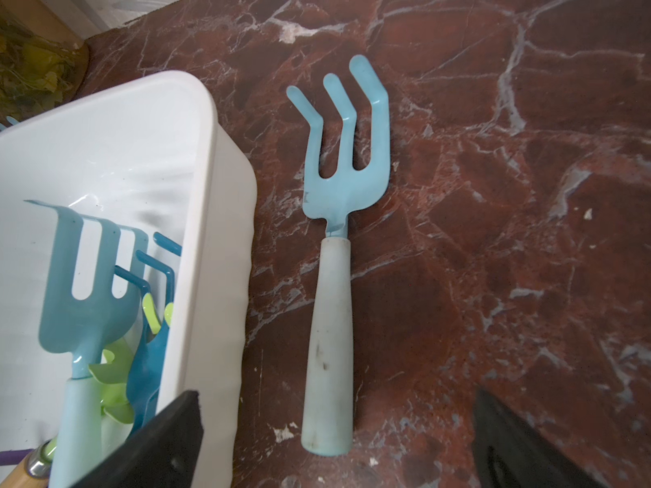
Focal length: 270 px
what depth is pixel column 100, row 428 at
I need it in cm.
Close to 17.6 cm.
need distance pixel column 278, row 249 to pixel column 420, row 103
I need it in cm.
They're about 13.4 cm apart.
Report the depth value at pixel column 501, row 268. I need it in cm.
Looks like 14.2 cm.
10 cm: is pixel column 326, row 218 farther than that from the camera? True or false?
True
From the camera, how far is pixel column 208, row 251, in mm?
Close to 132 mm.
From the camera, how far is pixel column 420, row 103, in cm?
Estimated at 18.5 cm.
